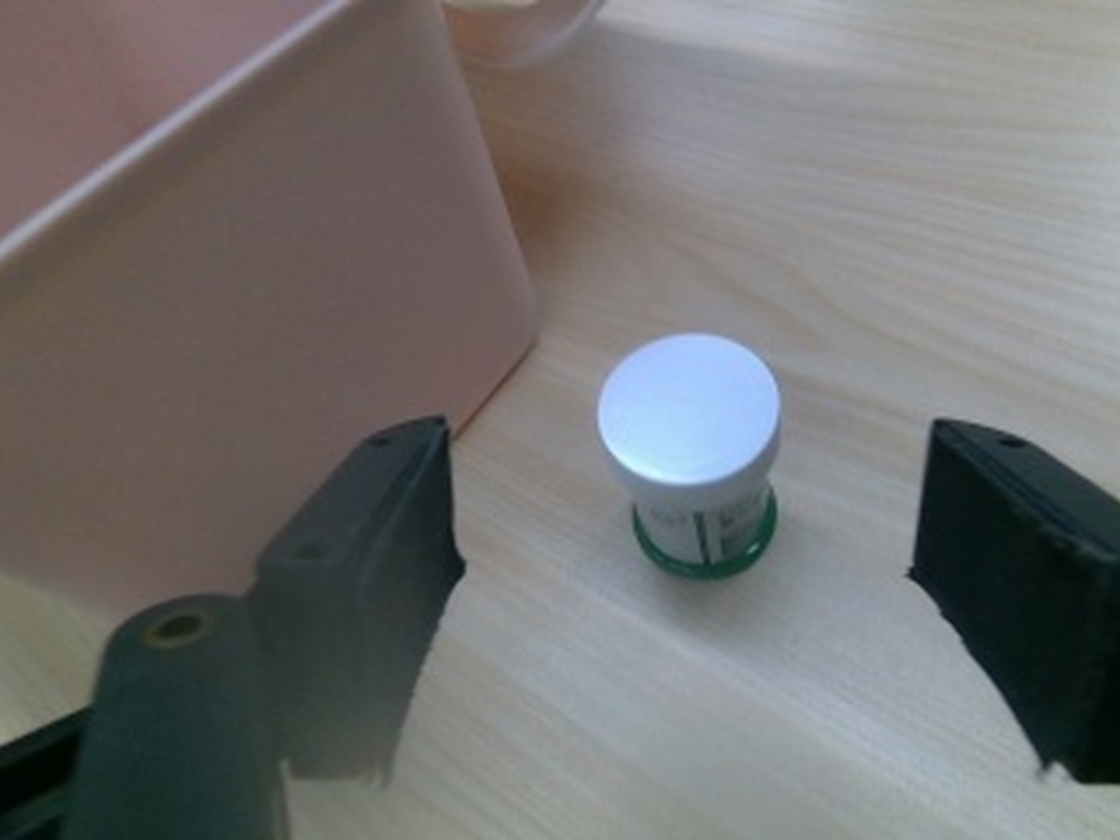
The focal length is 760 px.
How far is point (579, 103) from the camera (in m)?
0.323
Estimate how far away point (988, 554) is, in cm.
8.5
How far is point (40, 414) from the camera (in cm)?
12.8
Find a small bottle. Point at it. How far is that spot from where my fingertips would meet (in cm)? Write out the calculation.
Where the fingertips would meet: at (677, 478), depth ≈ 11.2 cm
Small bottle: at (687, 400), depth ≈ 16.6 cm
Forward = object depth - fingertip depth = 16.6 - 11.2 = 5.4 cm
Right of the fingertips ≈ 0.6 cm
Down from the fingertips ≈ -1.3 cm
Straight-line distance = sqrt(forward^2 + right^2 + down^2) = sqrt(5.4^2 + 0.6^2 + (-1.3)^2) = 5.6 cm
